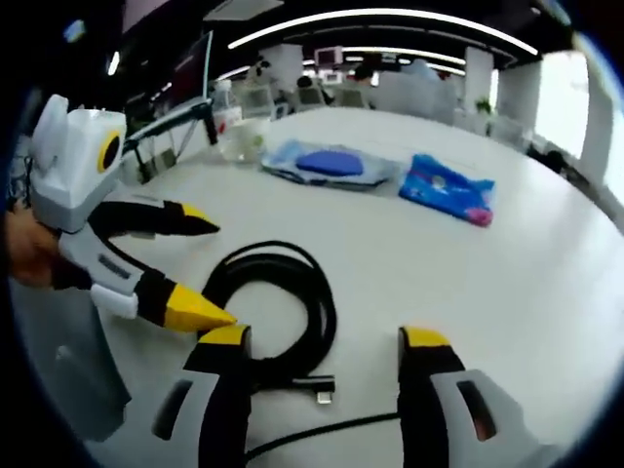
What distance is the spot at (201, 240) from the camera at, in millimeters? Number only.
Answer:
205
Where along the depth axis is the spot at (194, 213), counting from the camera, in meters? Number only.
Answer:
0.174
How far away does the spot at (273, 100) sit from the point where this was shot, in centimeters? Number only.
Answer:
233.3
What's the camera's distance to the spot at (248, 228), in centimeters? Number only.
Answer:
21.5
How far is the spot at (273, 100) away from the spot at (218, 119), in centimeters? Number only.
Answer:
263.8
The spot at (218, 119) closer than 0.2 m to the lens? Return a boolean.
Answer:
false
